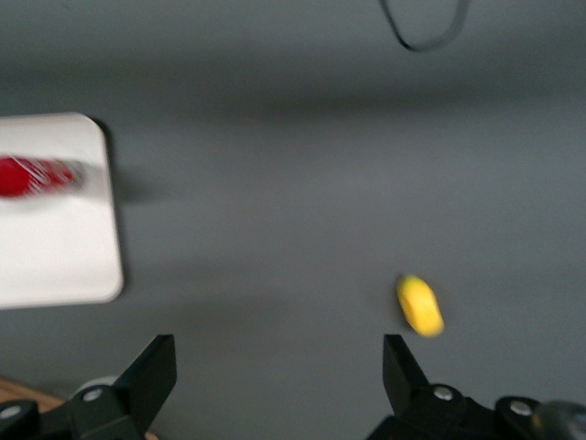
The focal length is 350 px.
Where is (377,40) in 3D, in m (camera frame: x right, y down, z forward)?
(0.113, -0.253, 0.493)

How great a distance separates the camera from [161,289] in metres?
0.521

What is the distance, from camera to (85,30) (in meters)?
0.479

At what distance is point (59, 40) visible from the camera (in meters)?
0.479

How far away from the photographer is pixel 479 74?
50.2 centimetres

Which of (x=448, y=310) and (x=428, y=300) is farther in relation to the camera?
(x=448, y=310)

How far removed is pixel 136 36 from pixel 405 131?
39.8 cm

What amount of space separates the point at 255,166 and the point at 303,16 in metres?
0.218

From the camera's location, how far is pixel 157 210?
508mm

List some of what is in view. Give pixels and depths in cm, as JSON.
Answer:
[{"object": "tray", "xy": [55, 247], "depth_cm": 50.8}]

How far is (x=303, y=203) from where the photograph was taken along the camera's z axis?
51.4 centimetres

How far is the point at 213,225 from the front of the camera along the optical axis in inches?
20.22

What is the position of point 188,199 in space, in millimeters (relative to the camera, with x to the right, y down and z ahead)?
(-157, -31, 508)

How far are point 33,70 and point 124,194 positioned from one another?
20.7cm

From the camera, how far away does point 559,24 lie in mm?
498

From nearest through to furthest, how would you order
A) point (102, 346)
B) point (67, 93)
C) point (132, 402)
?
point (132, 402) < point (67, 93) < point (102, 346)

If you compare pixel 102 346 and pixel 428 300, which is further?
pixel 102 346

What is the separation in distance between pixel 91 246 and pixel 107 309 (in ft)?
0.320
